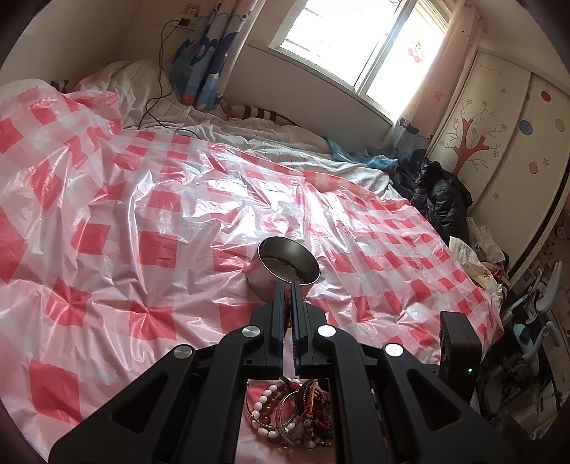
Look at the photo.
**Question:** Find the depth of pixel (308, 61).
**Answer:** About 102.9 centimeters

**Question:** What distance is there between pixel (252, 415) and pixel (308, 61)?
**Answer:** About 149.8 centimeters

**Question:** Next, the distance between pixel (162, 290) and pixel (342, 175).
**Answer:** About 83.8 centimeters

**Question:** the depth at pixel (162, 290)?
**Answer:** About 23.2 centimeters

**Question:** What's the camera depth reading for pixel (224, 280)?
**Answer:** About 28.4 centimeters

**Question:** At what distance from the camera does pixel (252, 415) appear?
**Answer:** About 15.0 centimeters

**Question:** Pixel (385, 108) is how far from the camera?
**Answer:** About 127.6 centimeters

**Question:** Distance between pixel (385, 108) and pixel (456, 128) please
**Answer:** About 74.8 centimeters

